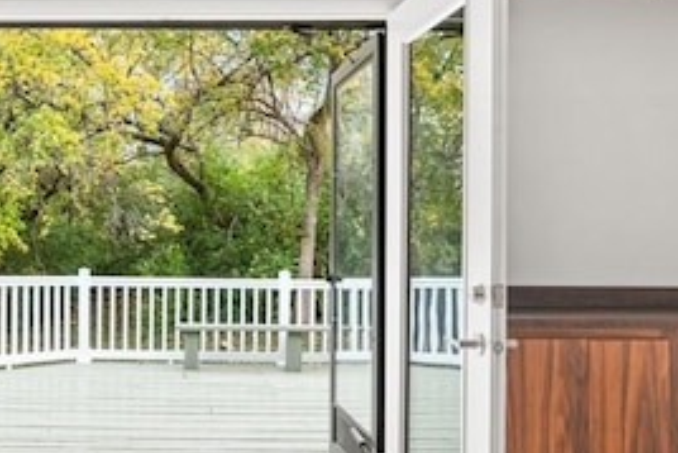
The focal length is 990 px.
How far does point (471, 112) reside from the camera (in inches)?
120

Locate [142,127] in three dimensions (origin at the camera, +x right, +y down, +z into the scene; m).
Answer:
(-2.17, -1.10, 10.82)

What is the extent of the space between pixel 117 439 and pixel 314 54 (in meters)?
5.69

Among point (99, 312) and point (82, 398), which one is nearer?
point (82, 398)

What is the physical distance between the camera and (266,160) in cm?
1194

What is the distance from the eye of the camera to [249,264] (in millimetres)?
12010

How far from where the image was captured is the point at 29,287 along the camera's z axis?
8078 mm

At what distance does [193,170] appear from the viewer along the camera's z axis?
11647 millimetres

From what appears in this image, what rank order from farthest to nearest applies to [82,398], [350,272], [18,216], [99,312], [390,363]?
[18,216]
[99,312]
[82,398]
[350,272]
[390,363]

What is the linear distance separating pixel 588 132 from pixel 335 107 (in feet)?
4.59

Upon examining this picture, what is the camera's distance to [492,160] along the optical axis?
2.90 metres

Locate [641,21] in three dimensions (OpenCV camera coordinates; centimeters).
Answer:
(117, -81, 424)

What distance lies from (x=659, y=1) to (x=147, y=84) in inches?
274

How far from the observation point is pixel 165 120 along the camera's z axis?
10894 mm

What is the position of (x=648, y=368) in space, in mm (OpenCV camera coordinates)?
(1007, 473, 3533)

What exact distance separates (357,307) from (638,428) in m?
3.46

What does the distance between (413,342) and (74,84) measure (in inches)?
292

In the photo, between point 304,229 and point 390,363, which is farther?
point 304,229

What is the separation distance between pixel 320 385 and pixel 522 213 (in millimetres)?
3843

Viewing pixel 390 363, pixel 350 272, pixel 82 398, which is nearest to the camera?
pixel 390 363

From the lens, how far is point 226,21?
13.0 ft

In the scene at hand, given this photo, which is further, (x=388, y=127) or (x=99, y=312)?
(x=99, y=312)

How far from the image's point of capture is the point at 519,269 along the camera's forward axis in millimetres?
4107
